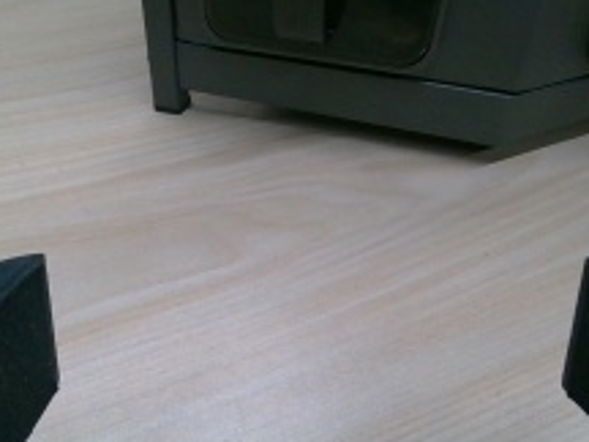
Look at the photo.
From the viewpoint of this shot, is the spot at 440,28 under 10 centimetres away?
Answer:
No
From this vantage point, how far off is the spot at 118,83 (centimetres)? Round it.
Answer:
About 26 centimetres
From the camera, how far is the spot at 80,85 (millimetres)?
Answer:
About 257 millimetres
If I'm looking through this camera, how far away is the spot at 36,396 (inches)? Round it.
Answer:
About 3 inches
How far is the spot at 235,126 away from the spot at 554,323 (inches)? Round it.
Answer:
About 5 inches
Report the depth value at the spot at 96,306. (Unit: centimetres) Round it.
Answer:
About 15 centimetres
